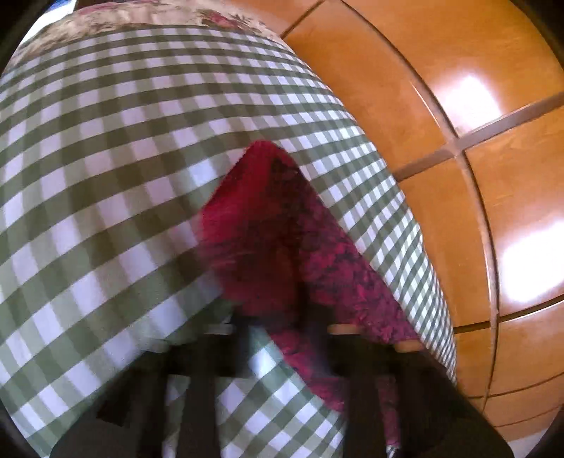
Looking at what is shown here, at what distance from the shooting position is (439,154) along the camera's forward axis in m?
0.240

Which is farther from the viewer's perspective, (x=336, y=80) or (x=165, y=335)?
(x=336, y=80)

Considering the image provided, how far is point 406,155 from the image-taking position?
0.274m

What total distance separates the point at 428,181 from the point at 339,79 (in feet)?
0.691

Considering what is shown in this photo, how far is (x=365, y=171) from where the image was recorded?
0.635 feet

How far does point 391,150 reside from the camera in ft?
0.935

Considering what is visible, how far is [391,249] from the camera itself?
18.3 cm

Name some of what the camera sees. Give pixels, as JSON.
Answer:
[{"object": "pale flowered fabric", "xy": [141, 14]}, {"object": "checked cover", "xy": [106, 176]}]

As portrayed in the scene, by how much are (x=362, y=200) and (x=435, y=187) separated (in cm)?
19.6

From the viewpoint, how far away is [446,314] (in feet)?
0.945

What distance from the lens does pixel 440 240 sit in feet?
0.956

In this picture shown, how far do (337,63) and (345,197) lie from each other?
0.266 meters

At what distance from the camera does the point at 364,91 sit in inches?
10.29

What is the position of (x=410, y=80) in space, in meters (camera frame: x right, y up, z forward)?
(0.185, 0.219, 0.211)

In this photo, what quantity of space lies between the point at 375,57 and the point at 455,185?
224 mm

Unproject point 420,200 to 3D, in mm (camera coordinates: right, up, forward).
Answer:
(220, 53, 289)

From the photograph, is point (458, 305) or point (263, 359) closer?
point (263, 359)

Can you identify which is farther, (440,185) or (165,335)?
(440,185)
